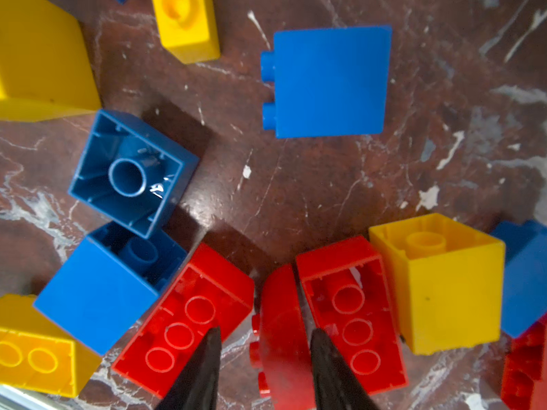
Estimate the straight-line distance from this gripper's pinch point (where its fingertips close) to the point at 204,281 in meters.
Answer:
0.033

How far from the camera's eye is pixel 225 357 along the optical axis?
0.129m

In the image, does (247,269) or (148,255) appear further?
(247,269)

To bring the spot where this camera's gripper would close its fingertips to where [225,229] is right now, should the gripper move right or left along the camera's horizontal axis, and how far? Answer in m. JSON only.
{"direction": "left", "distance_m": 0.020}

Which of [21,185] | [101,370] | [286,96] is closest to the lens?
[286,96]

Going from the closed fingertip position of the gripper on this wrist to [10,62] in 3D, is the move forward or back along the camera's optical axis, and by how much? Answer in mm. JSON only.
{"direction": "back", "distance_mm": 35}

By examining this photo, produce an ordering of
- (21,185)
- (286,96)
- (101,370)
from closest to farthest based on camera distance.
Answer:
(286,96)
(21,185)
(101,370)

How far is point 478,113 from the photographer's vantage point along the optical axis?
0.099 m

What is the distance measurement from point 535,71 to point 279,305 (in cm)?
13.2

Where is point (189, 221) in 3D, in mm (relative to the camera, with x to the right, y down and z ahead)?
(-40, 7, 108)

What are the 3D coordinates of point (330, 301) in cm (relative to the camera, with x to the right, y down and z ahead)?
(2.3, 3.8, 9.8)

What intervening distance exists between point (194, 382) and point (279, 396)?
0.048 m

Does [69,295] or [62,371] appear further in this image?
[62,371]

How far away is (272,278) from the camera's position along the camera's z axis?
0.359 ft

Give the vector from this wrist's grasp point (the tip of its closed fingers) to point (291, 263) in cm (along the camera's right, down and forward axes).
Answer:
(1.2, -2.4, 2.0)

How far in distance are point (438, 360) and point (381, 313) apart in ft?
0.232

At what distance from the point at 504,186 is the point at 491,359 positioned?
9.3 centimetres

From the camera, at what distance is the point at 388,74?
3.69 inches

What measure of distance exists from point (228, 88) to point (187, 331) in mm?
98

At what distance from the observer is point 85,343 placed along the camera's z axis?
8.7 cm

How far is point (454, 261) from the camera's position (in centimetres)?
8.2

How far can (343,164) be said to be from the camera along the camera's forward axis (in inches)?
4.04

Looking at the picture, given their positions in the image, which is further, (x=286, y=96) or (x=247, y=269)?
(x=247, y=269)

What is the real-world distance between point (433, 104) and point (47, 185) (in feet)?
0.564

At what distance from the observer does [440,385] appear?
0.452ft

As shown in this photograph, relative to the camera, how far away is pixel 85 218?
0.348ft

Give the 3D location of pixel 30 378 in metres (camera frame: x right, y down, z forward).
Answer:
(-0.113, 0.075, 0.102)
